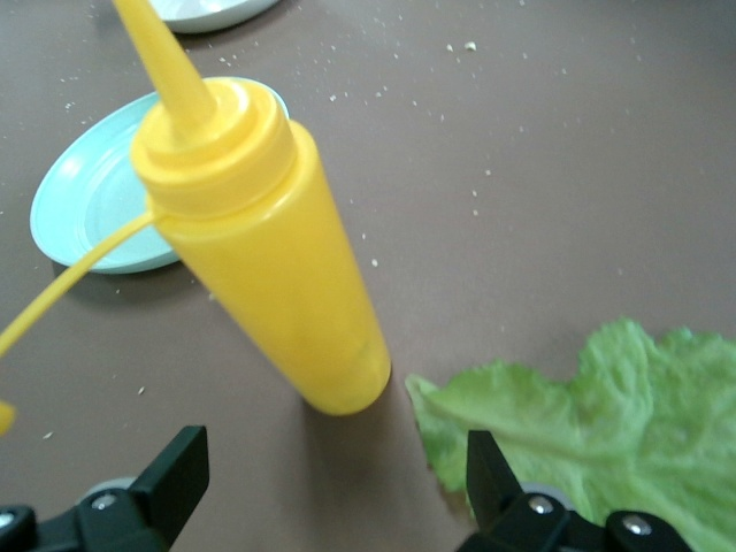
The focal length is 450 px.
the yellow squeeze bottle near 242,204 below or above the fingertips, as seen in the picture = above
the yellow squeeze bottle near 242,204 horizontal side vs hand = left
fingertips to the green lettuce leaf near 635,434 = 11.3 cm
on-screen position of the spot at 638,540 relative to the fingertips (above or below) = below
